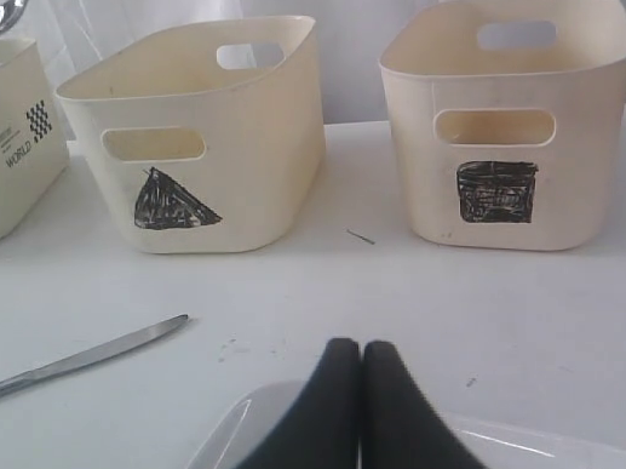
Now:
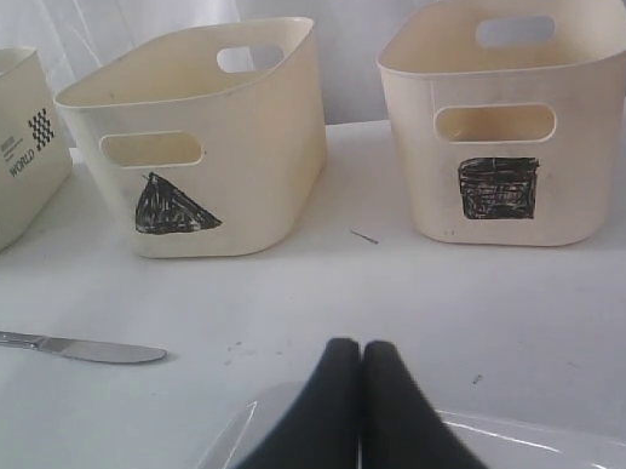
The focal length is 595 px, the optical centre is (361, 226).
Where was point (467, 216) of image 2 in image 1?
[465, 219]
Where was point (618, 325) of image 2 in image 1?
[612, 331]
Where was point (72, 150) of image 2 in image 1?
[69, 143]
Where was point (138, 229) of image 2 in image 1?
[137, 224]
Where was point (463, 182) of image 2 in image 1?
[461, 185]
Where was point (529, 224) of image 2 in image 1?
[526, 228]
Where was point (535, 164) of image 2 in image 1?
[534, 168]
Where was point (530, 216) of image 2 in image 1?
[528, 220]
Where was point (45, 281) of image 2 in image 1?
[39, 274]
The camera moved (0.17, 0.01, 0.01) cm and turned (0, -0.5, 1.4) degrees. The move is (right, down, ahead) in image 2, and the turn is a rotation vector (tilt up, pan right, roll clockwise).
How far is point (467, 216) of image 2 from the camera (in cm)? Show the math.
Match in image 1: (465, 219)
Lens distortion: small
With the camera's turn undone = (465, 219) rotated by (0, 0.5, -1.4) degrees = (470, 216)
Parallax in x = 470 - 467 = 3 px, too small to triangulate
Estimated depth: about 49.0 cm
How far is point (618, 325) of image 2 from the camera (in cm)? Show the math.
Match in image 1: (612, 331)
Lens distortion: small
With the camera's turn undone = (612, 331) rotated by (0, 0.5, -1.4) degrees = (621, 325)
Parallax in x = 621 - 618 = 3 px, too small to triangulate
Estimated depth: about 40.9 cm
